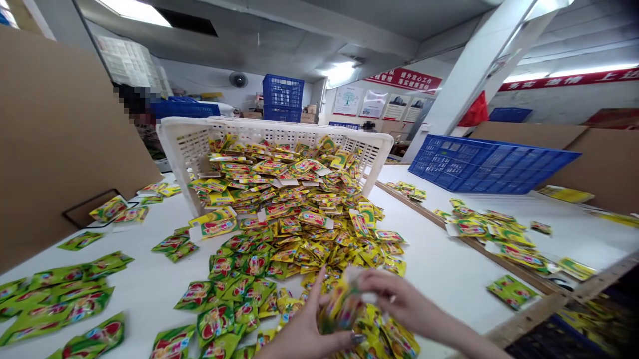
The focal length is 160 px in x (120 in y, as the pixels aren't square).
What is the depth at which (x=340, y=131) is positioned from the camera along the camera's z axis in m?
0.429

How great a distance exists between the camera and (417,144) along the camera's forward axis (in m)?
1.976

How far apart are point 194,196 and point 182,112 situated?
7.509ft

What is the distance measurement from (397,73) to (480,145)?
5.072m

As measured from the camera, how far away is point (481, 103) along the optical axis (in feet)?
4.582

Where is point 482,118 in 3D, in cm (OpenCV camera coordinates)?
(161.2, -76.2, 147.9)

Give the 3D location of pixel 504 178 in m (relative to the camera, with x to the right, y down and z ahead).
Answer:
(1.319, -0.008, 1.071)

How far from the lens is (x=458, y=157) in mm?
1045

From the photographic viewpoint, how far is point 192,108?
6.310ft

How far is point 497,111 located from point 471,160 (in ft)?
19.680

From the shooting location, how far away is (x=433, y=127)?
1.812 metres

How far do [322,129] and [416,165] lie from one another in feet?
4.312

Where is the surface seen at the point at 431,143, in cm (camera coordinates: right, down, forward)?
(94.0, -37.8, 123.4)

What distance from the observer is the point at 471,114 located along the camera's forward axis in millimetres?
1491

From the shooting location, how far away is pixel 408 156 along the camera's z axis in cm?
205.1

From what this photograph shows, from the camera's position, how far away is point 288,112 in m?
2.425

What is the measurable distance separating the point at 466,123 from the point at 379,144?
1818 mm

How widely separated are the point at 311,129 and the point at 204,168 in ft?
1.372
